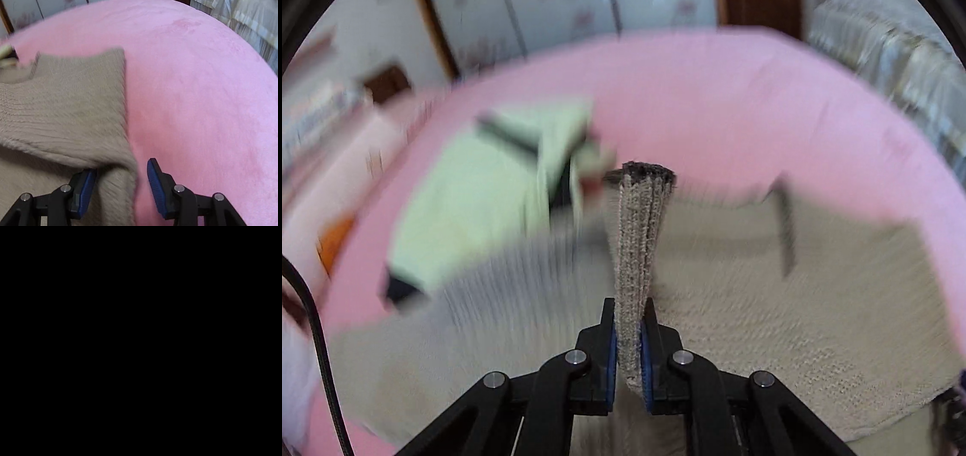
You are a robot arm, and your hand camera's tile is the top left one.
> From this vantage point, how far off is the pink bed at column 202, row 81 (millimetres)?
177 mm.
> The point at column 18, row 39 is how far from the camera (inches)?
24.3 in.
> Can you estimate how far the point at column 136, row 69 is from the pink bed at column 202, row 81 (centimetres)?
9.5 cm.
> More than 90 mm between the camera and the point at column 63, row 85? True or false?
True.
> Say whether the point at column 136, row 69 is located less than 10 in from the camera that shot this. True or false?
True.
